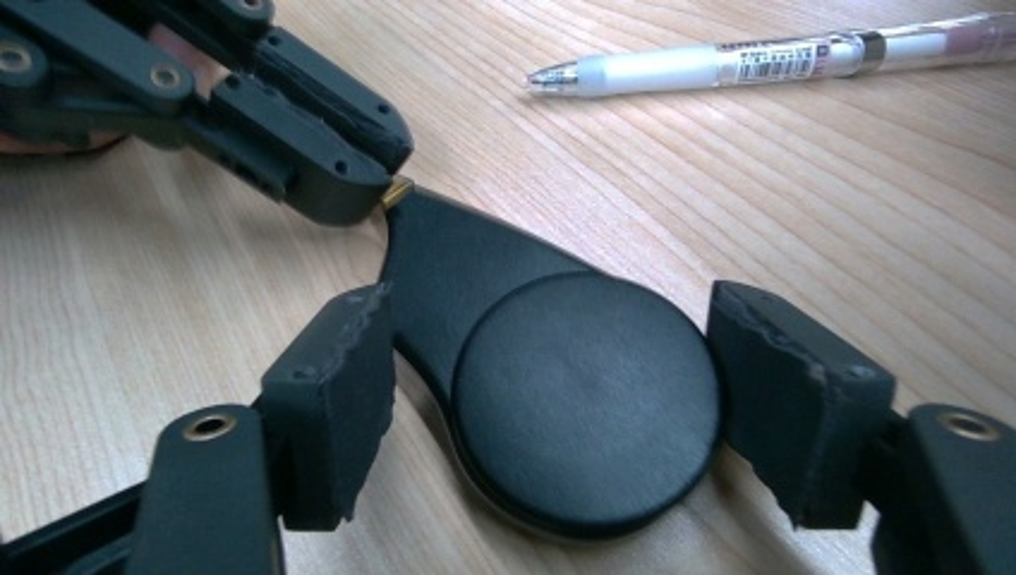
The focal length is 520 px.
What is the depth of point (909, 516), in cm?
5.9
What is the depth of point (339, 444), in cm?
6.7
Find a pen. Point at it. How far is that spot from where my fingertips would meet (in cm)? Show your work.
Where the fingertips would meet: at (547, 326), depth ≈ 11.2 cm
Pen: at (976, 39), depth ≈ 13.5 cm
Ahead = object depth − fingertip depth = 13.5 − 11.2 = 2.3 cm
Right of the fingertips ≈ 11.4 cm
Down from the fingertips ≈ -7.3 cm
Straight-line distance = √(ahead² + right² + down²) = √(2.3² + 11.4² + (-7.3)²) = 13.7 cm
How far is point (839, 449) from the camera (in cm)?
6.5
